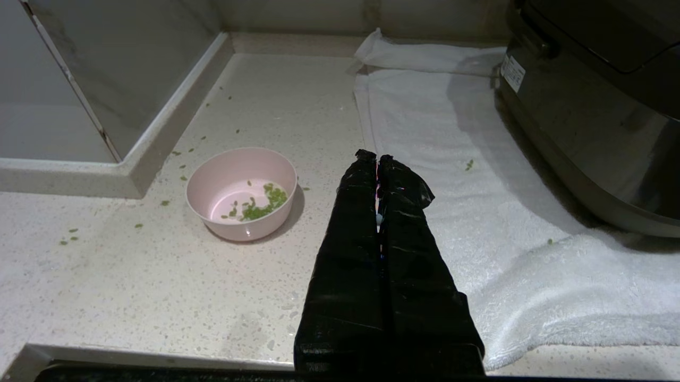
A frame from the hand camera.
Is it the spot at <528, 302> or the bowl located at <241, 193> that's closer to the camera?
the spot at <528, 302>
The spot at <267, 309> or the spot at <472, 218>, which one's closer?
the spot at <267, 309>
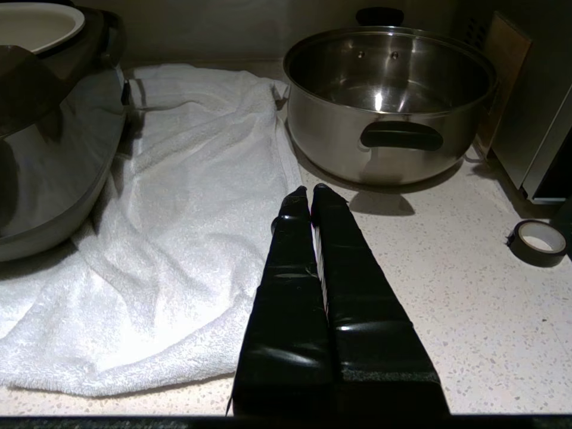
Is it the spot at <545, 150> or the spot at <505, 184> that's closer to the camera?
the spot at <545, 150>
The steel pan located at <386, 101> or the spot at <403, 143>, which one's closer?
the spot at <403, 143>
